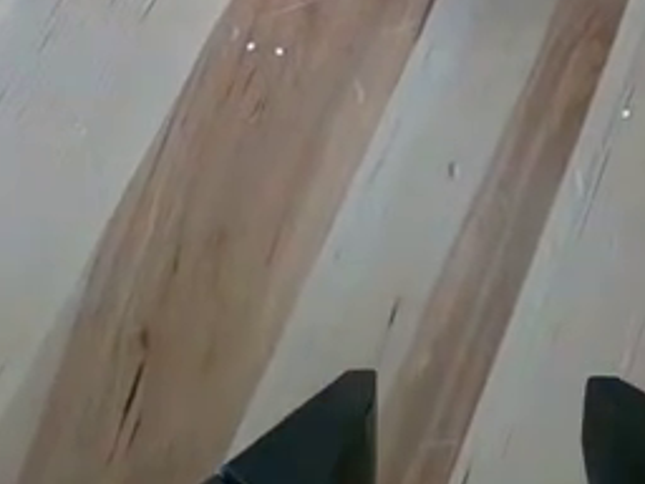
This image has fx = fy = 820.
Prompt: What is the depth value of the spot at (381, 149)?
A: 0.658 m
B: 0.194 m
C: 0.357 m
D: 0.105 m
Response: B: 0.194 m

Prompt: So how far away from us is the spot at (409, 79) in this picture?
A: 0.122 m
B: 0.199 m
Response: B: 0.199 m

Prompt: What distance separates the spot at (439, 8) from the camera?
A: 0.416 m
B: 0.843 m
C: 0.205 m
Response: C: 0.205 m

